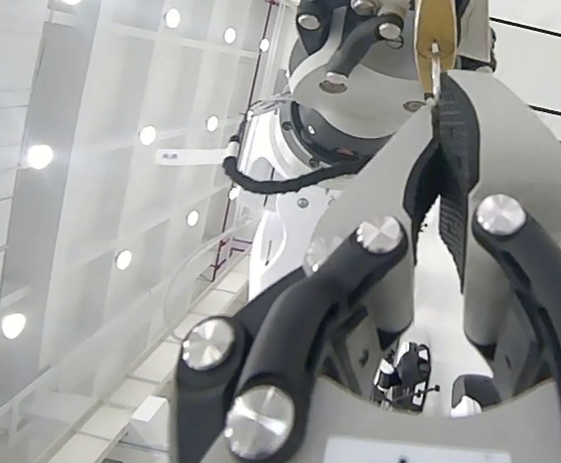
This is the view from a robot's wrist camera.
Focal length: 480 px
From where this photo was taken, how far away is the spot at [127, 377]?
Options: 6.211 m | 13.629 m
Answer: 6.211 m
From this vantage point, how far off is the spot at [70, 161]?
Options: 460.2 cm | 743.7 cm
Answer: 460.2 cm
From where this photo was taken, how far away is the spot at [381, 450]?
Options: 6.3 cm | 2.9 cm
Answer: 6.3 cm
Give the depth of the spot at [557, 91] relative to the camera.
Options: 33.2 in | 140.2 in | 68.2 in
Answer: 68.2 in
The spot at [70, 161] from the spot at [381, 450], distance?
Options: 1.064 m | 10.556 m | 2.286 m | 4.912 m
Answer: 4.912 m
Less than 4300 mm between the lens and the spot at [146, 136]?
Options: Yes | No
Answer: No
